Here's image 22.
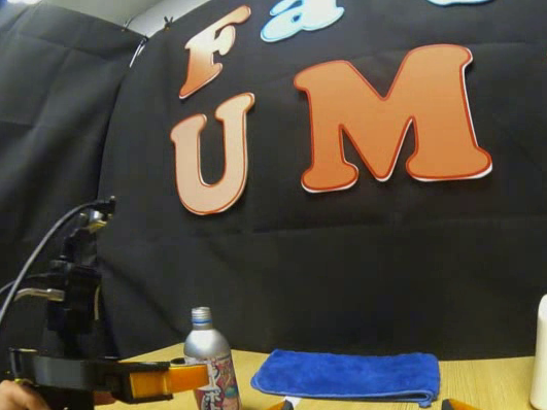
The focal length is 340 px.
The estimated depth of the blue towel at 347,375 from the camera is 49 centimeters.
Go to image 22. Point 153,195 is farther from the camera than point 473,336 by 50 centimeters.
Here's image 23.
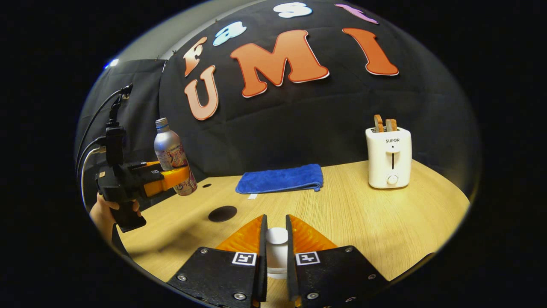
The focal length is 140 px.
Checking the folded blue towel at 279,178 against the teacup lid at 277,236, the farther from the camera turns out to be the folded blue towel.
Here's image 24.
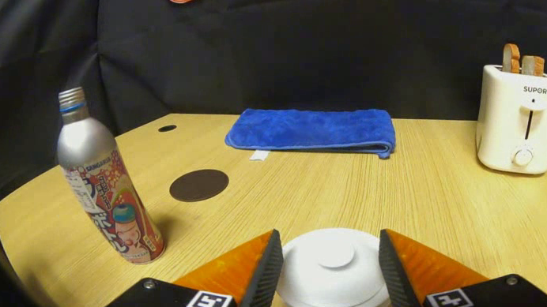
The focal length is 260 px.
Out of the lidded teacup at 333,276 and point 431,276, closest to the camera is point 431,276.
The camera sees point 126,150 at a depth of 58 centimeters.
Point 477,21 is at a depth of 31 centimeters.
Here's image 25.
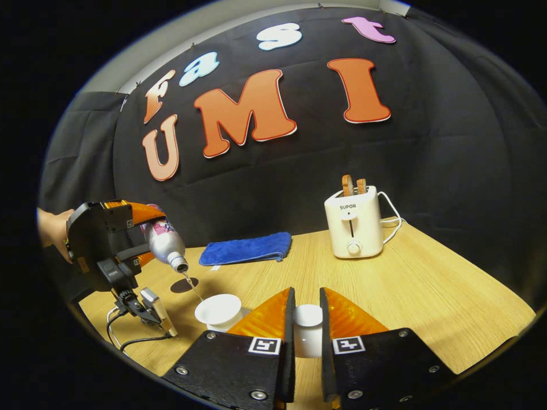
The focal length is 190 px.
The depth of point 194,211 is 77 centimeters.
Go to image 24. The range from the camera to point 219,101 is 73 centimeters.
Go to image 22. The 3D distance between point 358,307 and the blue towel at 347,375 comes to 17 centimeters.
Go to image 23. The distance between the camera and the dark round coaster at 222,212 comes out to 36 centimeters.
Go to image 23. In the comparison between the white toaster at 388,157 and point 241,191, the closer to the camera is the white toaster at 388,157.
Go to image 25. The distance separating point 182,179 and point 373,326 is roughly 85 centimeters.
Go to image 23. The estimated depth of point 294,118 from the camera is 52 centimeters.
